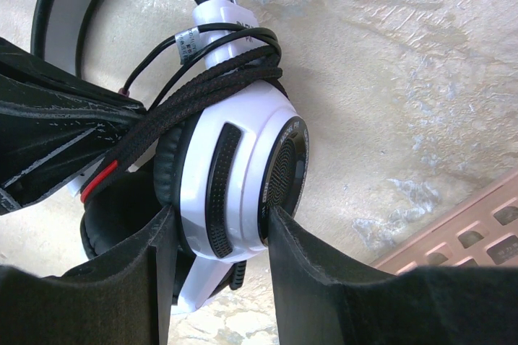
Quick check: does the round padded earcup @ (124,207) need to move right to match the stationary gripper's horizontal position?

yes

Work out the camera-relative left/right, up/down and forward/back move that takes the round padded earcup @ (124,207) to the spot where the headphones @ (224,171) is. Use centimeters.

right: 5.4, up: 1.9, back: 4.1

